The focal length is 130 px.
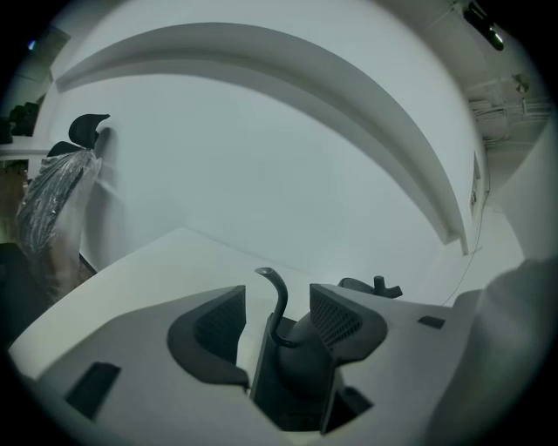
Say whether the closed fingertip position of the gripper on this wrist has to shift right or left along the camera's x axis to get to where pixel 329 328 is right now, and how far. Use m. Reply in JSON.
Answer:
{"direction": "right", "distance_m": 0.025}

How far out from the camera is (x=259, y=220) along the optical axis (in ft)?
1.554

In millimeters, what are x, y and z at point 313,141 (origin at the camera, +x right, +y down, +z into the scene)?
(125, -296, 426)

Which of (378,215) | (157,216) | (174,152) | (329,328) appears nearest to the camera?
(329,328)

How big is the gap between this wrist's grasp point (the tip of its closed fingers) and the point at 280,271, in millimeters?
409

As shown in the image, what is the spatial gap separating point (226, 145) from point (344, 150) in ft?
1.445

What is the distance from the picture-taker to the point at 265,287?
1.300 ft

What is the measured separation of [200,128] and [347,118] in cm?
56.2

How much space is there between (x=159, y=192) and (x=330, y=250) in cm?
74.0

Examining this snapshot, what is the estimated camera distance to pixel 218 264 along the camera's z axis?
0.394 metres

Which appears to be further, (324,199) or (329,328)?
(324,199)

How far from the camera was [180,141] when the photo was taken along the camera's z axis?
1.212ft

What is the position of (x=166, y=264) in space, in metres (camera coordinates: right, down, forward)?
(-0.311, 0.115, 0.288)

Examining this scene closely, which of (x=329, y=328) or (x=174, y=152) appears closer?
(x=329, y=328)

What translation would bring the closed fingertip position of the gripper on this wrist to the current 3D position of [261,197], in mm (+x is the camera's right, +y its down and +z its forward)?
(-68, -143, 345)

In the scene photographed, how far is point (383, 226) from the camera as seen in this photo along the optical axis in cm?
54.3

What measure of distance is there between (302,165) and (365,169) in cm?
27.9

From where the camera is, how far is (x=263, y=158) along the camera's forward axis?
1.390 feet

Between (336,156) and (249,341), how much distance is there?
2.069 feet

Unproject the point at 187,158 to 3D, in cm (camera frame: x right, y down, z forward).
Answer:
(-32.6, -23.2, 38.9)

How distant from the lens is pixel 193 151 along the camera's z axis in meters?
0.386

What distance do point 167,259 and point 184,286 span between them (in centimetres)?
9.9

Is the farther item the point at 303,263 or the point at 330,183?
the point at 303,263

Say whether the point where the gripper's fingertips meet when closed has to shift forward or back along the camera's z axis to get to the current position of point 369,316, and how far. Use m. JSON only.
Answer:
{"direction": "back", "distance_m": 0.066}

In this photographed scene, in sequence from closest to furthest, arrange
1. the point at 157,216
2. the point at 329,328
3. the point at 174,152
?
the point at 329,328 → the point at 174,152 → the point at 157,216

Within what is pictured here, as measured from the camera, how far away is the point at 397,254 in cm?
60.5

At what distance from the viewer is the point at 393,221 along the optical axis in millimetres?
548
